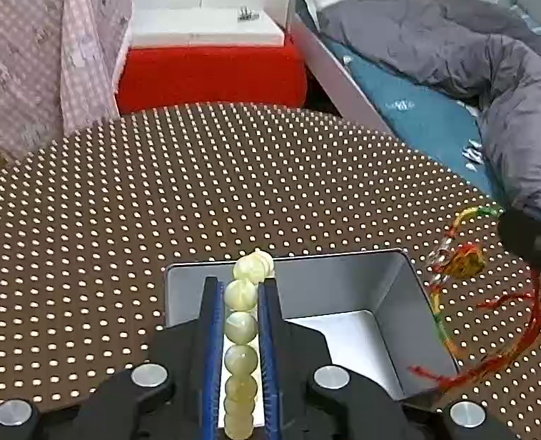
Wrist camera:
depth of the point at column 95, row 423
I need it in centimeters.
6.3 centimeters.
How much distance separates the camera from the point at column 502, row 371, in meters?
0.280 meters.
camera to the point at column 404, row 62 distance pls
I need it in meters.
1.257 meters.
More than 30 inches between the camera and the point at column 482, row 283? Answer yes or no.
No.
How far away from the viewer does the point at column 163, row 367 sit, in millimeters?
80 millimeters.
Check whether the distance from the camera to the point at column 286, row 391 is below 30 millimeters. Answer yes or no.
No.
